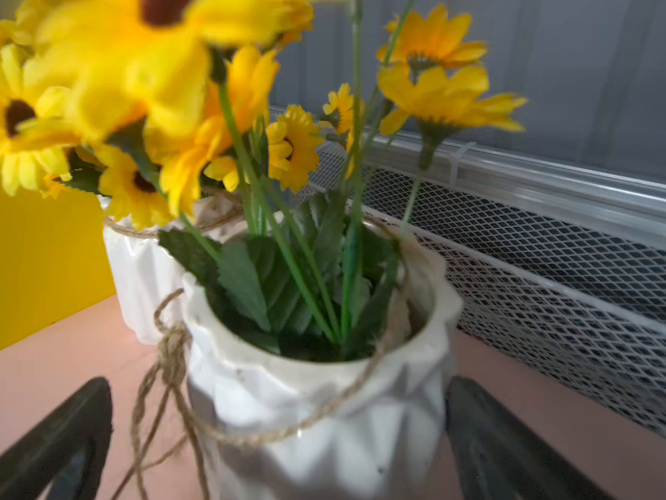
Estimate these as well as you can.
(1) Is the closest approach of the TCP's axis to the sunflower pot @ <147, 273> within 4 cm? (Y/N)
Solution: N
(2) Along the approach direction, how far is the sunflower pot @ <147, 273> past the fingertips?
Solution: Close to 7.3 cm.
